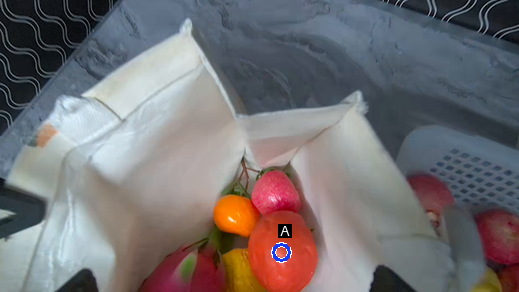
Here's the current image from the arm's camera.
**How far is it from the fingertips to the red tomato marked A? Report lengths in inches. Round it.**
Distance is 8 inches.

